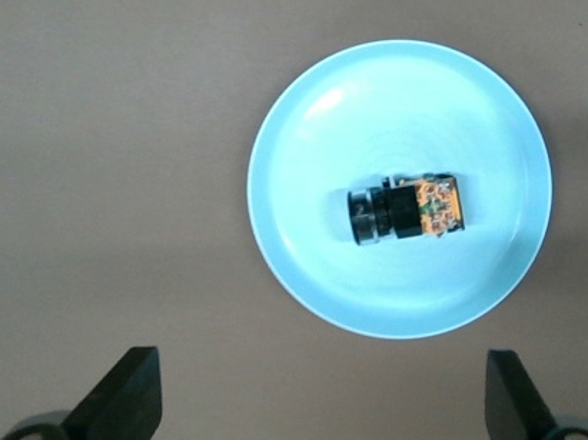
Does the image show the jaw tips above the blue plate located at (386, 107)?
no

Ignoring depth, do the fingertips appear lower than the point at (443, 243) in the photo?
yes

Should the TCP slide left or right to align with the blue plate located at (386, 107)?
right

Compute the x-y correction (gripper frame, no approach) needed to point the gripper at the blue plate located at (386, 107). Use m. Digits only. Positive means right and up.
0.028, 0.085

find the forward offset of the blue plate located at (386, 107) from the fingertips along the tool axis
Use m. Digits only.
0.189

